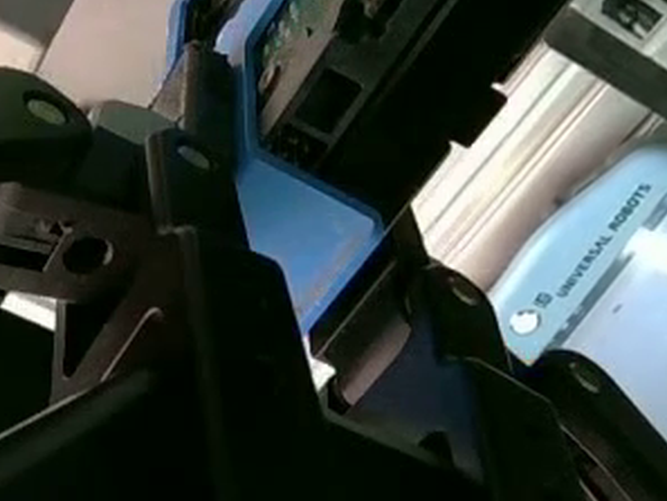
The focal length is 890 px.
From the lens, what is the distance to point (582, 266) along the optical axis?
512mm

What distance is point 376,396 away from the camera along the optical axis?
12.6 centimetres

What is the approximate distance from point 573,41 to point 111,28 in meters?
0.232

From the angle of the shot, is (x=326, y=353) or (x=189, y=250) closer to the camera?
(x=189, y=250)

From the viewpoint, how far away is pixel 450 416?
4.14 inches

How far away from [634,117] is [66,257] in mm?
451

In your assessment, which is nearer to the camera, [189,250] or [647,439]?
[189,250]

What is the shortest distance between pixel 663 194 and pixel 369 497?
44.2 centimetres

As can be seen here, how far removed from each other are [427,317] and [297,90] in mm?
38

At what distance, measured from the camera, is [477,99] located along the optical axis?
133 mm

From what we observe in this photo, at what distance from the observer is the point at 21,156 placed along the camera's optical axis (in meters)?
0.097

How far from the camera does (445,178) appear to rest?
0.517 metres

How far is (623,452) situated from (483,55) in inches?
2.22

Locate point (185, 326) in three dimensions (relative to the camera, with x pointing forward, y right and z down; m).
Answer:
(0.086, -0.014, 0.007)

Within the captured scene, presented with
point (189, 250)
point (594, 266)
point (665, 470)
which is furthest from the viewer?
point (594, 266)

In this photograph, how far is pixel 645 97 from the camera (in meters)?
0.343

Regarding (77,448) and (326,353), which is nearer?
(77,448)

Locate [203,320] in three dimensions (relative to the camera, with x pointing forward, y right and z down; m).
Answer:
(0.085, -0.013, 0.007)

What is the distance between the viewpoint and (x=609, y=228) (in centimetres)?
49.8

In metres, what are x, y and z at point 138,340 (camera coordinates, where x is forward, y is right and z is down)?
(0.094, -0.021, 0.010)

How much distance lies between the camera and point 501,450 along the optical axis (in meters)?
0.096

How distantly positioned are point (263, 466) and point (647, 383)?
545 mm

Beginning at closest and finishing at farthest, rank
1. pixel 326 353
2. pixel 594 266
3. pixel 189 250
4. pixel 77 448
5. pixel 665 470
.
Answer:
pixel 77 448, pixel 189 250, pixel 665 470, pixel 326 353, pixel 594 266
